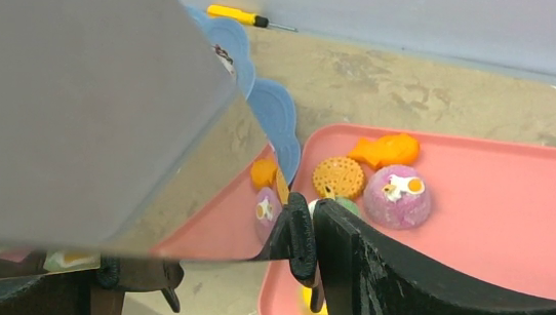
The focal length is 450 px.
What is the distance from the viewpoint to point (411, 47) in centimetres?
54.5

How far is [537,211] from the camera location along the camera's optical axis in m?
0.385

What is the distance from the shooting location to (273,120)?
0.468 m

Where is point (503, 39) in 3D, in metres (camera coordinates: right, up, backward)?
(0.235, 0.124, -0.496)

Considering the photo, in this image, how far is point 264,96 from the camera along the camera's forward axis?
19.04 inches

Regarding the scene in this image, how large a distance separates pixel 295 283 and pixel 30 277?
314 mm

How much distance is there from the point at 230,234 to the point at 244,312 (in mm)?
275

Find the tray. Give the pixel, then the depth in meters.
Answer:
(504, 236), 0.376 meters

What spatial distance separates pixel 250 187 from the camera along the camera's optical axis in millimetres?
120

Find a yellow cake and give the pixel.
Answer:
(308,297)

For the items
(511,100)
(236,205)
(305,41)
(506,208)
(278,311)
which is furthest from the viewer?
(305,41)

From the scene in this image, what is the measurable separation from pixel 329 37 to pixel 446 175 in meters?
0.247

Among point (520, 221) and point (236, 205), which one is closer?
point (236, 205)

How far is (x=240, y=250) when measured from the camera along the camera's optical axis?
0.118 metres

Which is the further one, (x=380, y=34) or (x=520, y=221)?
(x=380, y=34)

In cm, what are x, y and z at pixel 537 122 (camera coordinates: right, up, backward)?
(23.9, 3.2, -44.0)

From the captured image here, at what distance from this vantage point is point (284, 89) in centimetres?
47.6

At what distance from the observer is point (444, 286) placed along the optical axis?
7.9 centimetres

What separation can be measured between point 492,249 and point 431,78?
19.7 cm
